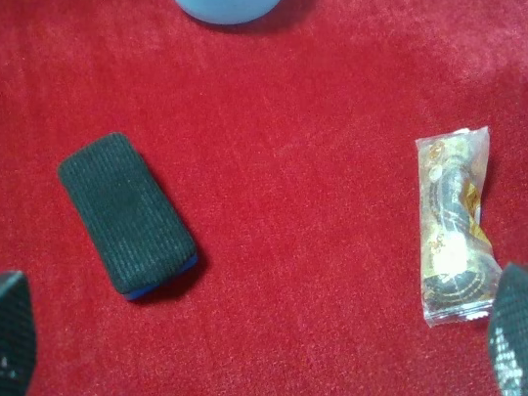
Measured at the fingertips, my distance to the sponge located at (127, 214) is 26.8 cm.
